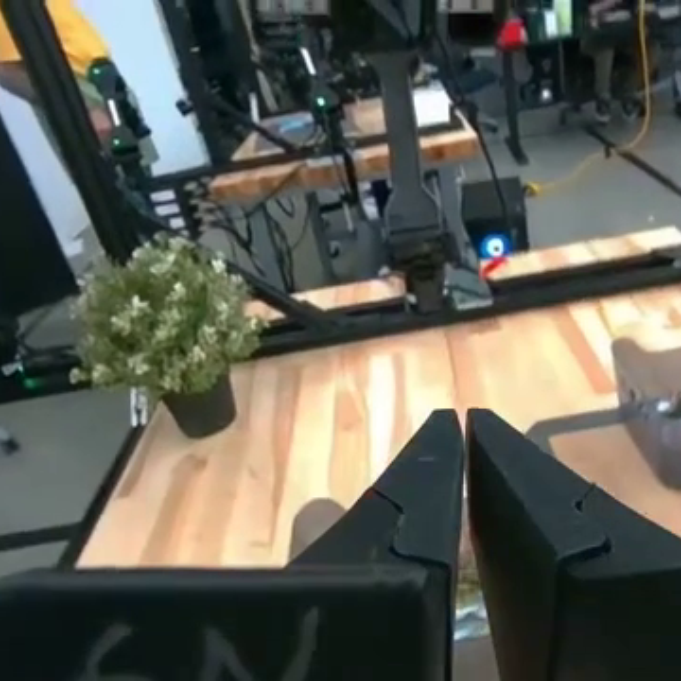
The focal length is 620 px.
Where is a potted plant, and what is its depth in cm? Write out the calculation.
Location: (173, 330)
Endpoints: (83, 286), (236, 361)
Span in pixels = √((236 - 83)² + (361 - 286)²) = 170 px
Physical span ≈ 16.8 cm
Distance from the camera = focal length × physical span / span in pixels = 620 × 16.8 / 170 = 61.3 cm
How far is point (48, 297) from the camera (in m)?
3.255
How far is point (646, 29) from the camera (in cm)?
421.4
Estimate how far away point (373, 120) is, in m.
2.050
